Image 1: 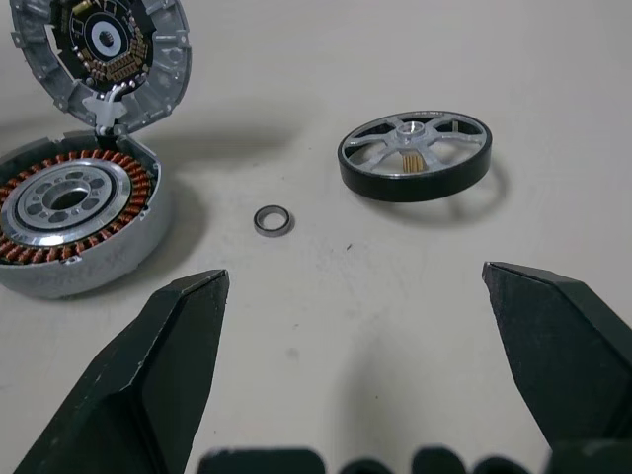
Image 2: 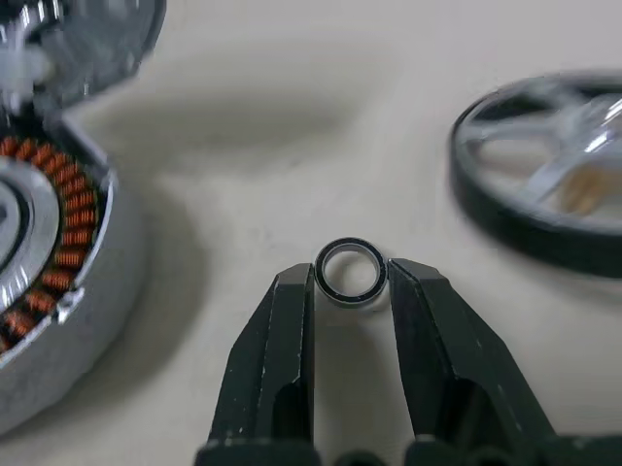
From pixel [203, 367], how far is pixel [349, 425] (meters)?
0.041 m
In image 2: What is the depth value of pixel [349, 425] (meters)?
0.090 m
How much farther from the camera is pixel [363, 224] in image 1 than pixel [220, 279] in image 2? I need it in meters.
0.096 m
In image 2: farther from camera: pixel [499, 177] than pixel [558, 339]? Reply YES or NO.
YES
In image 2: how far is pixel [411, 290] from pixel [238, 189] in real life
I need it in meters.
0.078 m
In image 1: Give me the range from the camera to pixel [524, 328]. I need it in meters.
0.084 m
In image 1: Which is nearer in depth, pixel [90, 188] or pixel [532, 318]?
pixel [532, 318]
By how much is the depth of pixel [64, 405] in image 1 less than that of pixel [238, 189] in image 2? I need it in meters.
0.080 m
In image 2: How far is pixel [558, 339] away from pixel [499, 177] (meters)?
0.058 m
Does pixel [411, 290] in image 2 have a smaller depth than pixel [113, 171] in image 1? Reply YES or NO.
YES
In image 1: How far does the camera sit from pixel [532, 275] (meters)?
0.083 m
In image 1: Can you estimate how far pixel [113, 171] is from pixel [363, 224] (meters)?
0.136 m
